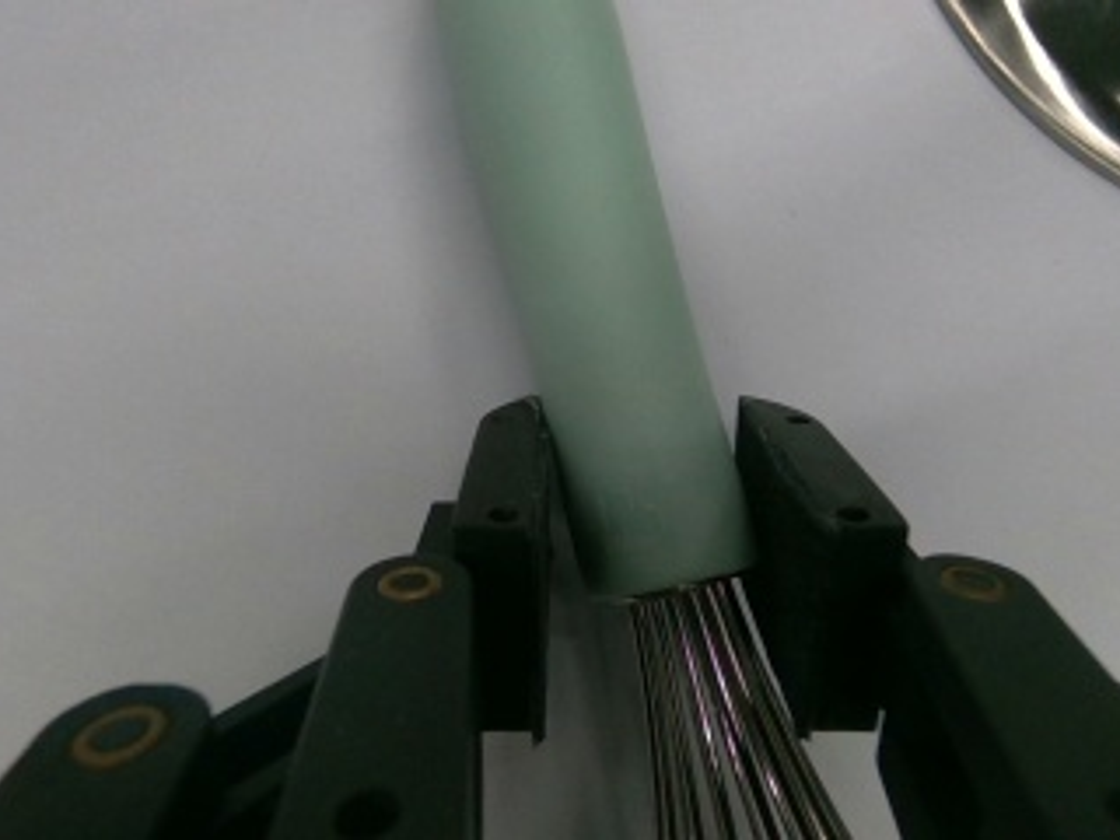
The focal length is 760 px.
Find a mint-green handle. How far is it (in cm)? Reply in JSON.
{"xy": [540, 68], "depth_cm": 8.4}
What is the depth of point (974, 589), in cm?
6.8
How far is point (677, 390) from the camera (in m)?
0.085
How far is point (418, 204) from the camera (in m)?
0.115
